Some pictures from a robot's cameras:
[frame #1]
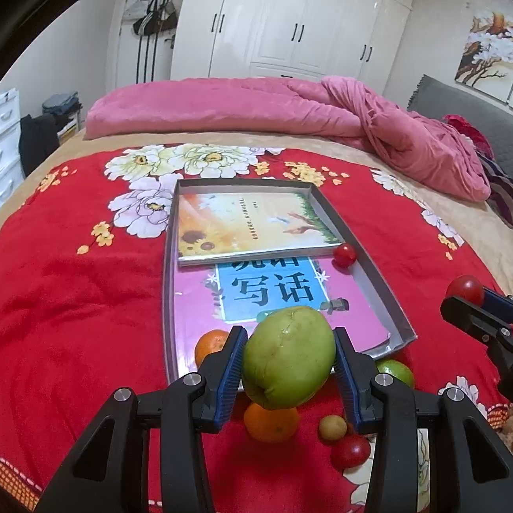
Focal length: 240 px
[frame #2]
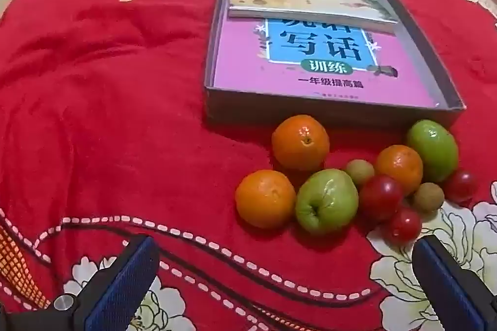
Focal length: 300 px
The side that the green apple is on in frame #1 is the right.
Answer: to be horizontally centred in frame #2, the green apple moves left.
